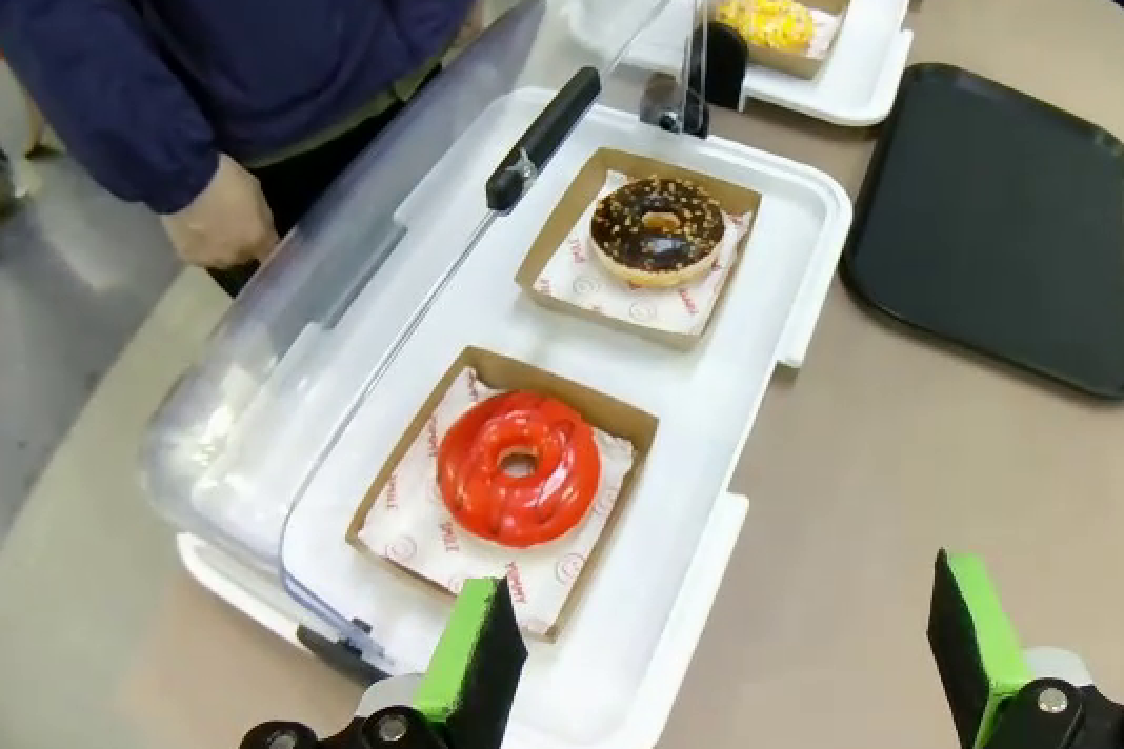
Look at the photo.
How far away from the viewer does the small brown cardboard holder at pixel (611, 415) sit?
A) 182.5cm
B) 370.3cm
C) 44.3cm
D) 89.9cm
C

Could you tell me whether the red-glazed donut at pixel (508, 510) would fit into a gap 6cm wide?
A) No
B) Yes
A

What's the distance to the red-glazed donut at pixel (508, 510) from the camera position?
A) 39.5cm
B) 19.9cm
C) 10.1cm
A

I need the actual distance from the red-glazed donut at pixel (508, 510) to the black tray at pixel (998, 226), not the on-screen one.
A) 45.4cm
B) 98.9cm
A

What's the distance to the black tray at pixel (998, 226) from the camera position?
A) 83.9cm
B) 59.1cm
B

